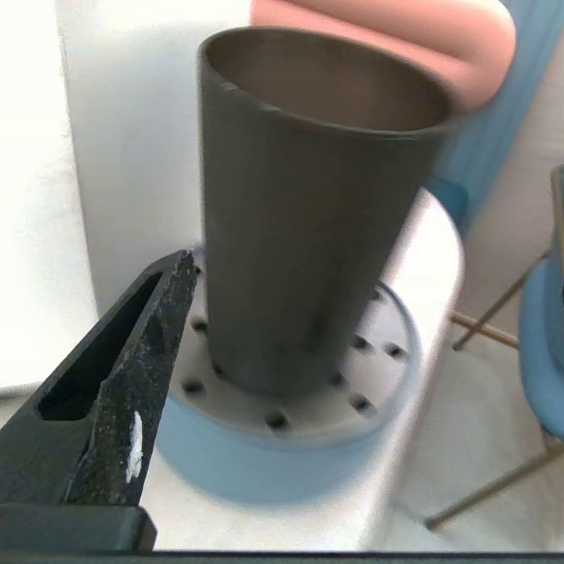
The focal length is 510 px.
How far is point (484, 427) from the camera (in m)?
1.243
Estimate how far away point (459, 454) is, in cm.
117.4
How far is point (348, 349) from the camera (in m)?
0.216
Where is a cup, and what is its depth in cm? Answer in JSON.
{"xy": [301, 218], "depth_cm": 15.0}
